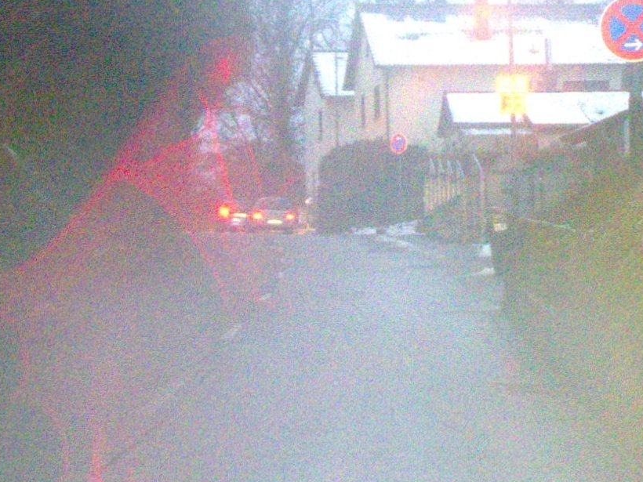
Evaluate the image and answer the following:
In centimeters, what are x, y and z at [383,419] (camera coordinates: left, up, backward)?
(-41, -117, -1762)

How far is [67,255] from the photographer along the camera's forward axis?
127ft

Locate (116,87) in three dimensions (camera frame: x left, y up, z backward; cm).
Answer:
(456, 339, -5966)

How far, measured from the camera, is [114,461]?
1461cm

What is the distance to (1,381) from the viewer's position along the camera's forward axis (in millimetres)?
22076

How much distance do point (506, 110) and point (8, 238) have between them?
2282cm

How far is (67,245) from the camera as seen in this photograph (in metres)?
38.9

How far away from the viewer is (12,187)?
38.2m

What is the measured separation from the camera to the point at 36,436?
1646 cm

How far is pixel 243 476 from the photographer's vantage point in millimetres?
13975

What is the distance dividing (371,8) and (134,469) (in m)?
41.3

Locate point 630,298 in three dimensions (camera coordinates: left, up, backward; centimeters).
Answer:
(-208, -38, -1816)

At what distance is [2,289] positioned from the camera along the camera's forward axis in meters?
32.1

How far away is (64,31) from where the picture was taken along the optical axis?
43.0 meters
